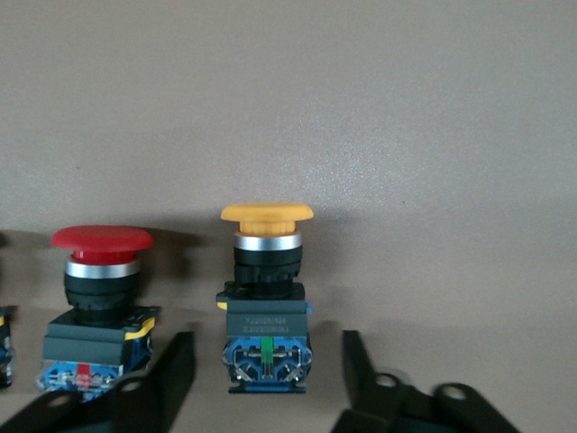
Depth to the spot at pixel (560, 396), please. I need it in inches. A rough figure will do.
Around 7 inches.
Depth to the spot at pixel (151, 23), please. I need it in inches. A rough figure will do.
Around 6 inches.
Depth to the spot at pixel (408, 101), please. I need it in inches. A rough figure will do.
Around 7 inches.
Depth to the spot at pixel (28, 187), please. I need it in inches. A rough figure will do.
Around 7 inches.
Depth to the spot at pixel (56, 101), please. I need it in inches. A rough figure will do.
Around 6 inches.
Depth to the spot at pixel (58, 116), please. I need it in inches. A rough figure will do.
Around 6 inches.
